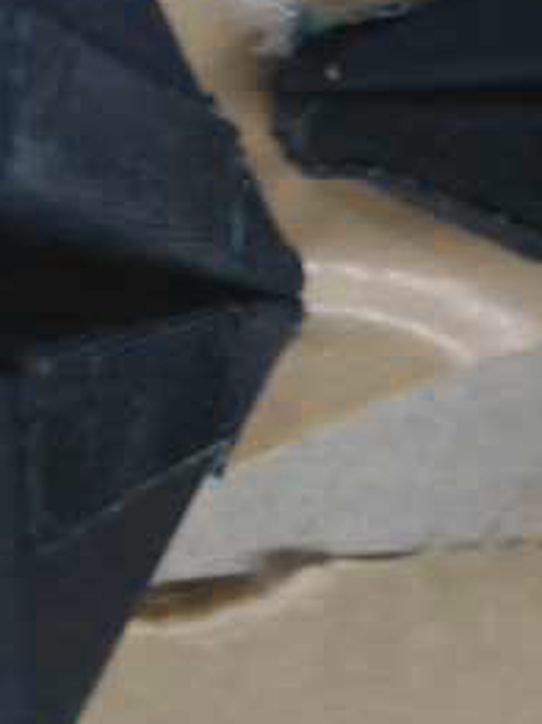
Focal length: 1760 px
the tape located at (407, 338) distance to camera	16.7cm
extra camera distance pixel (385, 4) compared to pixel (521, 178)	2.7cm
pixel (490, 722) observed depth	17.2cm
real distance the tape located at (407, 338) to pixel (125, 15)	7.8cm
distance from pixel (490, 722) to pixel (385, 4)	7.0cm
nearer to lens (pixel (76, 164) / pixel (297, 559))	Pixel (76, 164)
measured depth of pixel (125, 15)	9.4cm
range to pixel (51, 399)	8.3cm
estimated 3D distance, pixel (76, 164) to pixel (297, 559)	8.2cm
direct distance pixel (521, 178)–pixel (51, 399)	6.8cm
